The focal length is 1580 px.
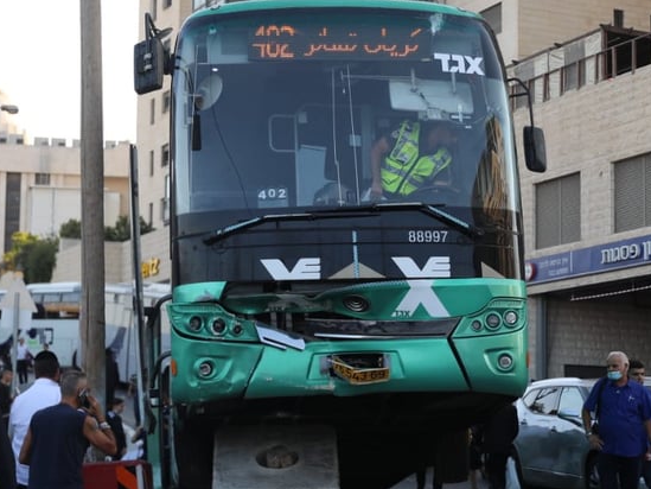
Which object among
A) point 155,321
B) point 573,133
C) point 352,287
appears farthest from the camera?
point 573,133

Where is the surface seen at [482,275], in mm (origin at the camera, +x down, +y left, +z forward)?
(238, -1185, 11930)

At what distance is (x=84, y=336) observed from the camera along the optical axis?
1651 cm

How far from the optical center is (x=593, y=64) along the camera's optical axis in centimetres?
3743

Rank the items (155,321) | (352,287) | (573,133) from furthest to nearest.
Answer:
(573,133)
(155,321)
(352,287)

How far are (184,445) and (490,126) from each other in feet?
12.3

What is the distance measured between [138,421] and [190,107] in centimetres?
643

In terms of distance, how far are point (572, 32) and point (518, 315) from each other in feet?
111

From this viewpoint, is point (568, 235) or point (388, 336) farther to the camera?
point (568, 235)

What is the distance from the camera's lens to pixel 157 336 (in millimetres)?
15897

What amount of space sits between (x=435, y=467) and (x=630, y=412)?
6.59 ft

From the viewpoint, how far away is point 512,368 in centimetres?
1190

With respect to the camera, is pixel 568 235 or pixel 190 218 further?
pixel 568 235

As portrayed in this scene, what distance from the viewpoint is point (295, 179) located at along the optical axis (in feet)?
39.3

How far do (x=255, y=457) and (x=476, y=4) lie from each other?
35.3m

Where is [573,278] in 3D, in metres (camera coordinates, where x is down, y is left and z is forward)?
(0.80, -5.88, 37.40)

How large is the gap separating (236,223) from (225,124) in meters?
0.87

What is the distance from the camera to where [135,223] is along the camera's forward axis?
13.0 metres

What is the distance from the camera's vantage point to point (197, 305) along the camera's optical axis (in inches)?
463

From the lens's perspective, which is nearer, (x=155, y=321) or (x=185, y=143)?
(x=185, y=143)

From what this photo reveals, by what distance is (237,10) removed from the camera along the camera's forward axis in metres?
12.7

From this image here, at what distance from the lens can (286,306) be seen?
11705mm

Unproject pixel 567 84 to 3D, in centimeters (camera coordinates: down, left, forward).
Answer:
(-386, -585, 3823)
